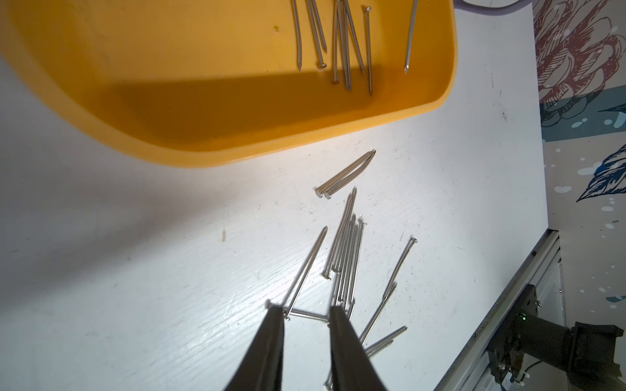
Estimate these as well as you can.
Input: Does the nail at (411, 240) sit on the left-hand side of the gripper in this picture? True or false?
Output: false
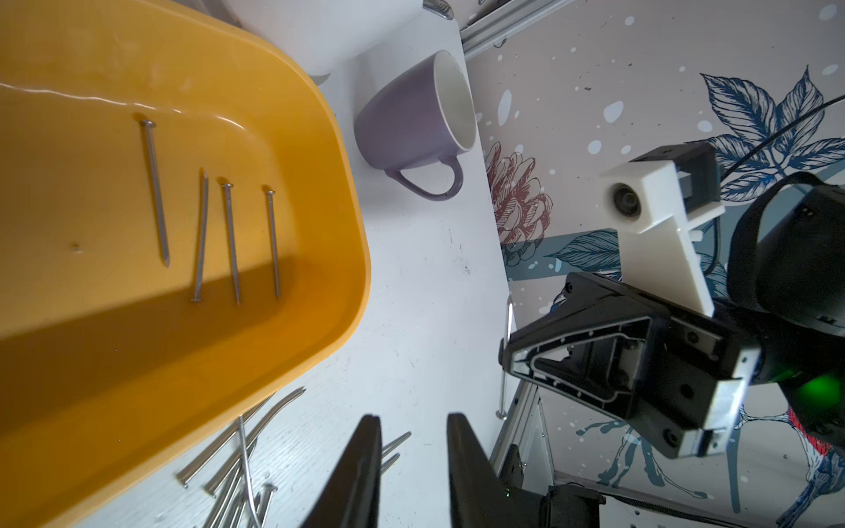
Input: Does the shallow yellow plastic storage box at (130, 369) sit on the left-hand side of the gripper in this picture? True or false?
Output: true
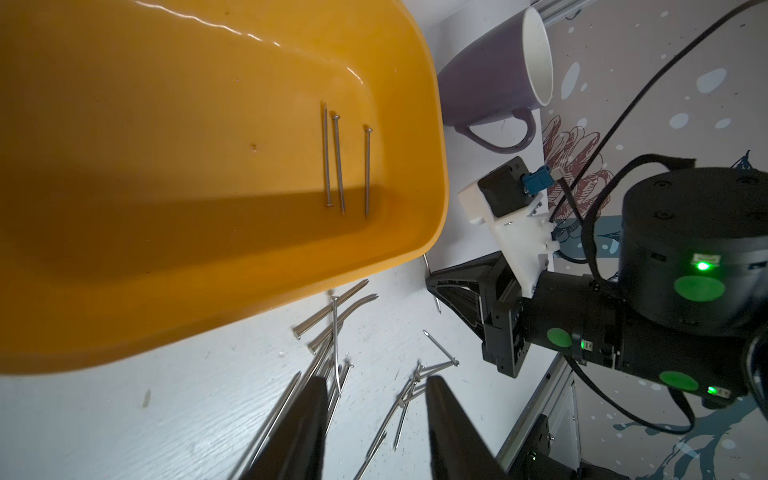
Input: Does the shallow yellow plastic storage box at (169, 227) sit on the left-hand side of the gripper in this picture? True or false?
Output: true
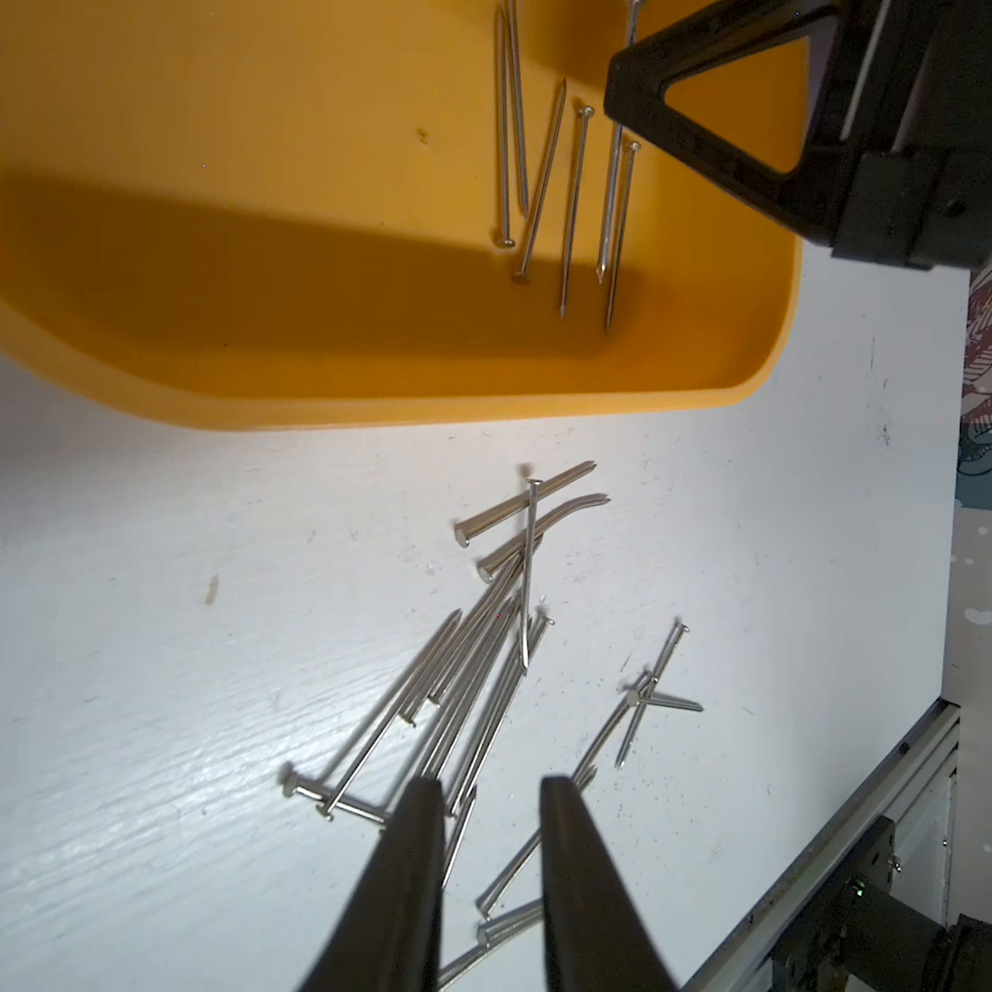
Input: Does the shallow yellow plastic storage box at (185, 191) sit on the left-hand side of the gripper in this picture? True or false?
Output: true
